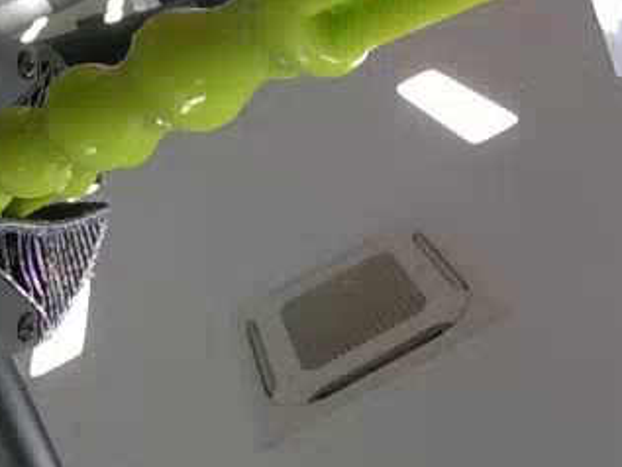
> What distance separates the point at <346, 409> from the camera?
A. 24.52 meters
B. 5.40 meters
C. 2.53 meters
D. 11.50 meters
C
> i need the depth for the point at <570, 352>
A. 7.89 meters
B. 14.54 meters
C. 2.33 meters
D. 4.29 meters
C
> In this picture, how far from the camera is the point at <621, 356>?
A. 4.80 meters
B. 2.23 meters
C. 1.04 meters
B
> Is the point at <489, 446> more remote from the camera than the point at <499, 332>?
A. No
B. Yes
A
